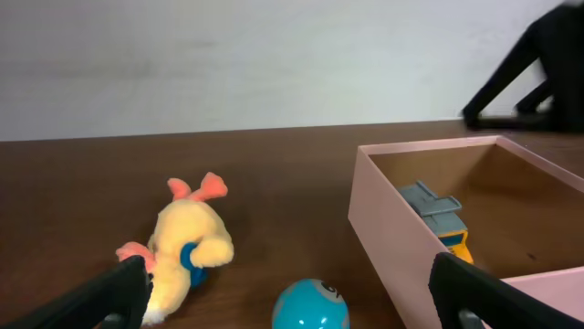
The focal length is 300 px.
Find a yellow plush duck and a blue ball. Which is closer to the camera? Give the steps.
Yellow plush duck: at (189, 243), depth ≈ 26.7 cm
Blue ball: at (311, 306), depth ≈ 20.7 cm
Comparison: 20.7 < 26.7
Answer: blue ball
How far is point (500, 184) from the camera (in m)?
0.356
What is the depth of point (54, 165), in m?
0.486
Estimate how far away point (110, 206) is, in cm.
39.5
